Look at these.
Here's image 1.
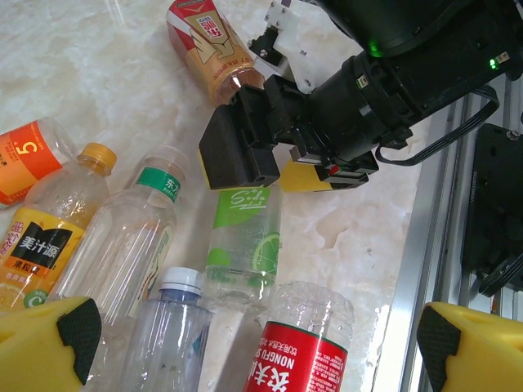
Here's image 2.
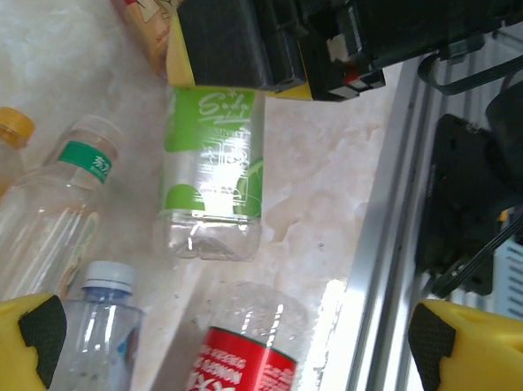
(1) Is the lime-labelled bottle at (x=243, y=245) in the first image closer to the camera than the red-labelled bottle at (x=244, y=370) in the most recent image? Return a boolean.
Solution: false
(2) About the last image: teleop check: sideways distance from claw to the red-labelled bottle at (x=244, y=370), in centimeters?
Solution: right 0.5
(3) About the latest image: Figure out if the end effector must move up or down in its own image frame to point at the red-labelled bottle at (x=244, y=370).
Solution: down
